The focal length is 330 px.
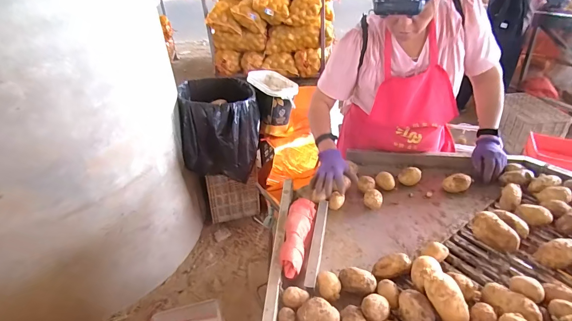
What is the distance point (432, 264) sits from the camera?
744 mm

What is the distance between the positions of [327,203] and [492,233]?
42.7 centimetres

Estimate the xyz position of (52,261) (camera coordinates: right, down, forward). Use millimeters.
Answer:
(-966, 418, 1358)

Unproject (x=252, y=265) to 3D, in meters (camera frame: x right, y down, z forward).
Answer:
(-0.186, 0.592, 1.840)

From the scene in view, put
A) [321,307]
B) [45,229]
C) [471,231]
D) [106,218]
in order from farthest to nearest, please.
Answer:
[106,218], [45,229], [471,231], [321,307]

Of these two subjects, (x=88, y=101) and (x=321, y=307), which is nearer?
(x=321, y=307)

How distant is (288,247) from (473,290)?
1.347ft

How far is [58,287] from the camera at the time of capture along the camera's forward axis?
57.05 inches

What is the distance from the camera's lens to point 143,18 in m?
1.407

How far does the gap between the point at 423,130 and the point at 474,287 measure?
0.528m

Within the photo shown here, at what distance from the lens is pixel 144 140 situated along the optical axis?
4.534 ft

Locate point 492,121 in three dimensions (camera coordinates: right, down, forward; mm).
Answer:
(681, -128, 1080)

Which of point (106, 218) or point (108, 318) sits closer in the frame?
point (106, 218)

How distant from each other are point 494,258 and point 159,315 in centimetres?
90.3

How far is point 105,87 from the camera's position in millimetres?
1198

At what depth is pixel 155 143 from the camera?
1.439m

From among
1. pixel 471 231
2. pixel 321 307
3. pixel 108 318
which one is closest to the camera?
pixel 321 307

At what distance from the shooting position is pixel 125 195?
55.00 inches

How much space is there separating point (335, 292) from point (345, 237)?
215mm

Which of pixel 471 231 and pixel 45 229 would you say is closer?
pixel 471 231

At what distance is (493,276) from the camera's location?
782 mm

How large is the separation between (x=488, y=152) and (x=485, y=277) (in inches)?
17.52

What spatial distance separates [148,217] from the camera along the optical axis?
152.4 centimetres
